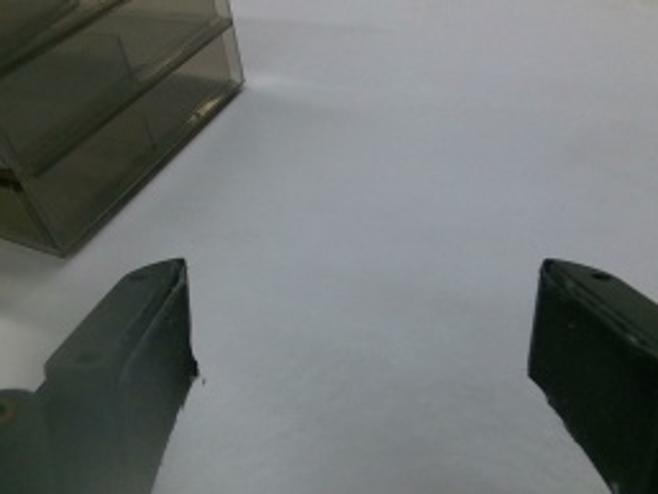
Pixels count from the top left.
point [641, 354] z-depth: 71 millimetres.
true distance point [11, 211] to point [339, 454]: 143 millimetres.
farther from viewpoint point [134, 1] vs point [267, 39]: Point [267, 39].
nearer the camera, point [631, 37] or point [11, 211]: Point [11, 211].
point [451, 272] camera range: 183 millimetres.
point [339, 454] camera distance: 142 millimetres.
